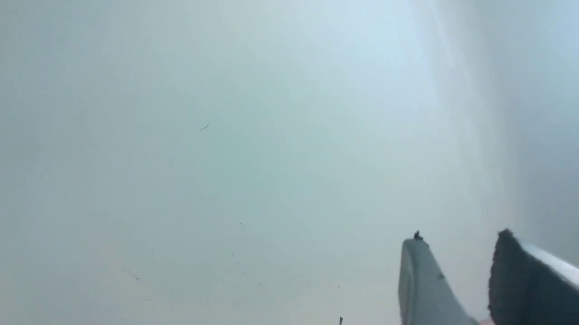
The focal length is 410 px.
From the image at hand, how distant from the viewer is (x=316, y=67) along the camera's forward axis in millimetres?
736

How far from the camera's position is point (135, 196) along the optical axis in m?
0.77

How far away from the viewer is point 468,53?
720 mm

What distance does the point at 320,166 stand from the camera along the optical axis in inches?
28.84

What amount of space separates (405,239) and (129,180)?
0.51 m

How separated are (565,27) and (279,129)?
1.729 ft

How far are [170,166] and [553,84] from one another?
692 mm

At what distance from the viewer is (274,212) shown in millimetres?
742

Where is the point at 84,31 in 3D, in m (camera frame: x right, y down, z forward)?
(-0.403, -0.262, 0.778)

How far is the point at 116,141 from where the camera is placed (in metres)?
0.77

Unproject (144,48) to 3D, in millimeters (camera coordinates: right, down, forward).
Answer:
(-286, -226, 766)

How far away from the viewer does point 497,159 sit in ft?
2.34

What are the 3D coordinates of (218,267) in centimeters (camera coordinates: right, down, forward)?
(-14.7, 18.1, 75.7)

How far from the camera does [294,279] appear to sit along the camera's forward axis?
2.442ft

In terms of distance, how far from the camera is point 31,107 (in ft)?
2.57

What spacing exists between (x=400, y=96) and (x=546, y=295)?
674 mm

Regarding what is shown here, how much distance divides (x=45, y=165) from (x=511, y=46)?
0.88m

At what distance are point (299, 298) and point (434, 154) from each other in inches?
13.89
